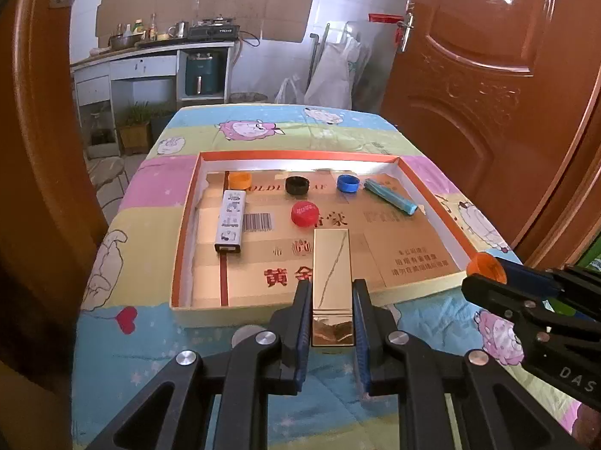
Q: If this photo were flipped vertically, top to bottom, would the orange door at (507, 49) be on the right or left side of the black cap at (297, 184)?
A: Right.
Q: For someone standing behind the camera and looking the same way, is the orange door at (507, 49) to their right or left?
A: Right.
